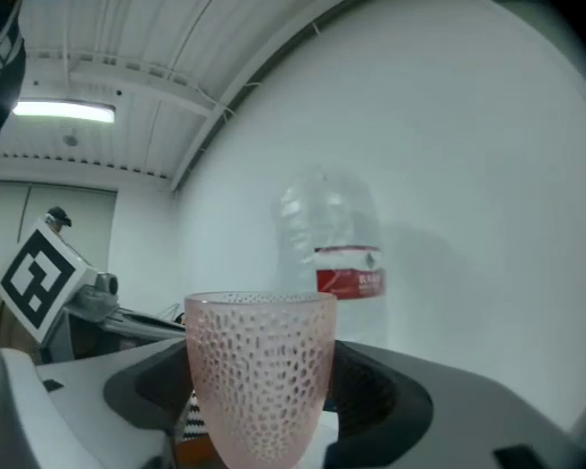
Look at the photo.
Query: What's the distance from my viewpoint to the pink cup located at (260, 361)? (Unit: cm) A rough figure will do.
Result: 5
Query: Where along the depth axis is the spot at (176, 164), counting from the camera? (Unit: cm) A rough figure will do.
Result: 227
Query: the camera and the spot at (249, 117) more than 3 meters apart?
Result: no
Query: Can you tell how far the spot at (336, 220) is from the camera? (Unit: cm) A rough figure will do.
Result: 36
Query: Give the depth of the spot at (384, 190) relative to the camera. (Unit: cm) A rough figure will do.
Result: 52
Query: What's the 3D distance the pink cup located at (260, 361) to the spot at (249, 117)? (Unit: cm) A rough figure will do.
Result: 157
